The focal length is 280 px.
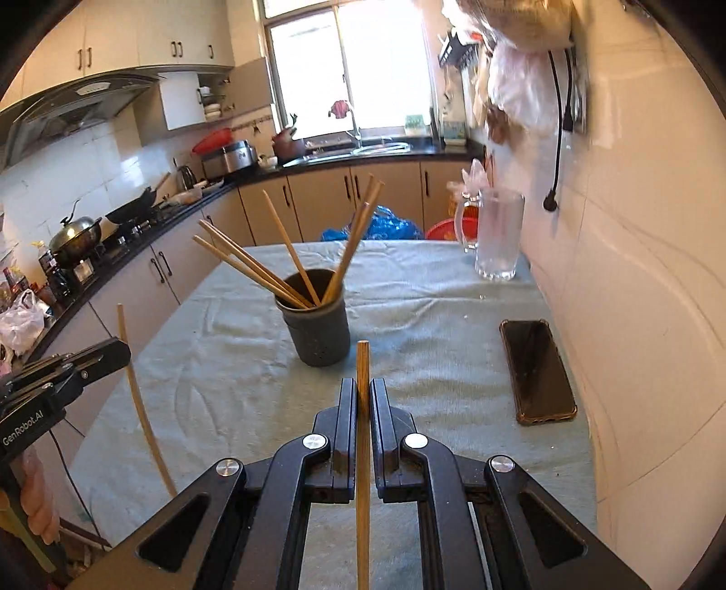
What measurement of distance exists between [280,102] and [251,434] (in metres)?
2.248

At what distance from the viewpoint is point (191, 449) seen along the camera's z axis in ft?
0.893

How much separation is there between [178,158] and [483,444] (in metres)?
2.296

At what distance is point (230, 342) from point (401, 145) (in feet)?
5.347

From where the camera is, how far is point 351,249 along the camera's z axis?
0.297m

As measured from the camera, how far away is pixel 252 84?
1461mm

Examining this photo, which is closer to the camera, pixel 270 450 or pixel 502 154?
pixel 270 450

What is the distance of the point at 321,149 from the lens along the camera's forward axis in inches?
69.43

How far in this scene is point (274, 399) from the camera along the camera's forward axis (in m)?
0.327

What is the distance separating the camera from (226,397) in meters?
0.334

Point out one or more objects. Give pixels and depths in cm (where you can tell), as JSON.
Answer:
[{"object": "black phone", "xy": [537, 370], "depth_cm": 29.2}, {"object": "dark grey cylindrical holder", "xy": [319, 331], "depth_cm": 32.0}, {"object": "clear glass mug", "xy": [497, 236]}]

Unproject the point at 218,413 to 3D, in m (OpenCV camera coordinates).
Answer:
(-0.182, 0.130, 0.315)

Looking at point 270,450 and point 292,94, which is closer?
point 270,450

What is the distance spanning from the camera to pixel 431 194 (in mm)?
1351

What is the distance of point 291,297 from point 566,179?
627mm

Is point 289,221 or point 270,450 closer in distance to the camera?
point 270,450

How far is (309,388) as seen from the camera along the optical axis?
1.103ft

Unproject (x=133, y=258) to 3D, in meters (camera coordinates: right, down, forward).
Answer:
(-0.936, -0.229, 0.864)
